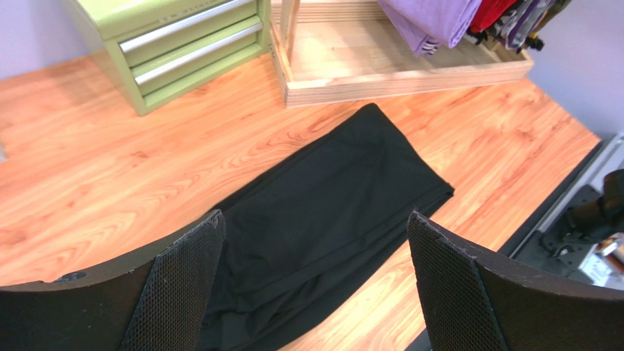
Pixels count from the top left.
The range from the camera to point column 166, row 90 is 54 cm.
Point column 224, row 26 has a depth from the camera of 53 cm.
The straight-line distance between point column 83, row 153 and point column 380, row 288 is 50 cm.
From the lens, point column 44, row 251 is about 41 cm away.
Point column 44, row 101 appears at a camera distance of 51 cm.
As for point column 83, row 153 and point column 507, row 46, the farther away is point column 507, row 46.
